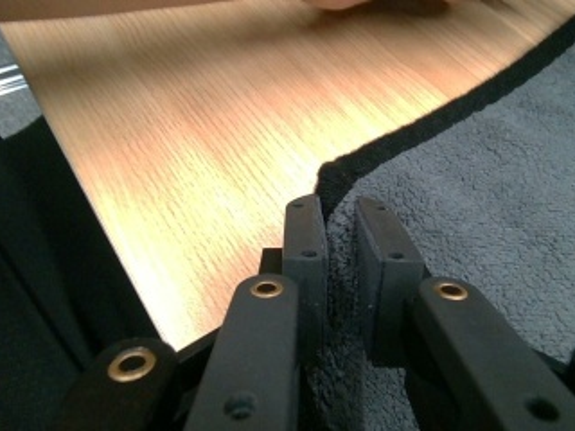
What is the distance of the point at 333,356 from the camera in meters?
0.089

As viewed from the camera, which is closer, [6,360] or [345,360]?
[345,360]

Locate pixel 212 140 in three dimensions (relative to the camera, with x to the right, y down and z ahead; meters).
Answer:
(-0.026, -0.027, 0.141)

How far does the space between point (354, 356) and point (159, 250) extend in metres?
0.072

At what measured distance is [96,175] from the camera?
140 millimetres

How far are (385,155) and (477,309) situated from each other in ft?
0.264

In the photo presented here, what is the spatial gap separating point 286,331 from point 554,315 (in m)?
0.079

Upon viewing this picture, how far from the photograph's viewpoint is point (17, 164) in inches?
7.70

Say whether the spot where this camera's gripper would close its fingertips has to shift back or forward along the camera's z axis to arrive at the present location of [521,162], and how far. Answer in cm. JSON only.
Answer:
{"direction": "forward", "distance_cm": 2.6}

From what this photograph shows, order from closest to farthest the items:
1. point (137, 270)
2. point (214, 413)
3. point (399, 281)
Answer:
1. point (214, 413)
2. point (399, 281)
3. point (137, 270)

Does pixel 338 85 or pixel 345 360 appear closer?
pixel 345 360

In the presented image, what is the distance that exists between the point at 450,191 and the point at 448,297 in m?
0.068

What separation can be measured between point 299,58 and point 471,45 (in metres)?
0.081

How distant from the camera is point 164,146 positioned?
14.7 centimetres

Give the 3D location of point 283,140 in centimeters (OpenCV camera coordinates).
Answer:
(-0.1, -2.6, 13.5)

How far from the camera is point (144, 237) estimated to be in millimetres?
130

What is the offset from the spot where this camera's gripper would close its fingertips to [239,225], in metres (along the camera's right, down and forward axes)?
(-0.027, -0.004, -0.001)

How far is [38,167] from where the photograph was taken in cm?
19.5

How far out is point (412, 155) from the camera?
0.446ft

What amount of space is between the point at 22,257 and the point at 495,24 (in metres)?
0.251

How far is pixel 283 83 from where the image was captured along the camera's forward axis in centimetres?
15.8

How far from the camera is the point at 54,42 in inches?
6.74

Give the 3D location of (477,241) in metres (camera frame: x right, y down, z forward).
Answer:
(0.055, 0.008, 0.111)

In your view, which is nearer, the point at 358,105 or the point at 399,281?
the point at 399,281

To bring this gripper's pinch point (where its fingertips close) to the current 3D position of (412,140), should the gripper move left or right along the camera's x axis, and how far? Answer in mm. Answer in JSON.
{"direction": "right", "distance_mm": 32}

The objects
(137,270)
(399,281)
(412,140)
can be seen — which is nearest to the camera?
(399,281)

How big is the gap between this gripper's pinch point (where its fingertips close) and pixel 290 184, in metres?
0.023
